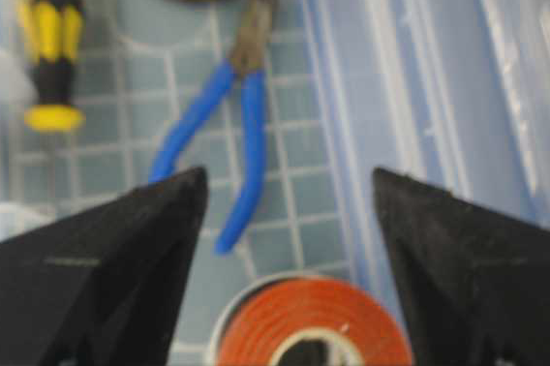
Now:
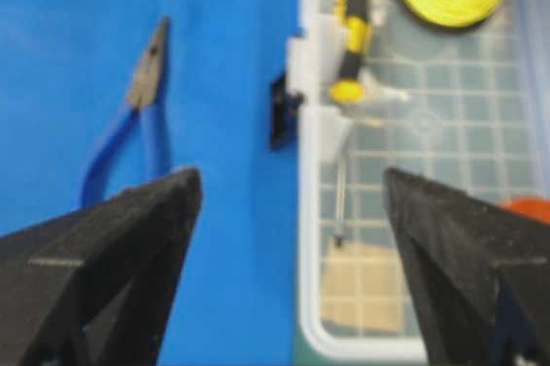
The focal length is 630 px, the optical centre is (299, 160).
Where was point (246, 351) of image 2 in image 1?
out of view
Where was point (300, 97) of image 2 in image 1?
out of view
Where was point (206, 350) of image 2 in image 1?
out of view
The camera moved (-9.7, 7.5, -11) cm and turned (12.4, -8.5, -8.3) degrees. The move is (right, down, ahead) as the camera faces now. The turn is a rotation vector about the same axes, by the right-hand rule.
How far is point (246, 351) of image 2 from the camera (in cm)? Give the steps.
Match in image 1: out of view, so can't triangulate
Depth ≈ 34.7 cm
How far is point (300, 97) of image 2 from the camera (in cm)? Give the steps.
Match in image 1: out of view, so can't triangulate
Depth ≈ 32.3 cm
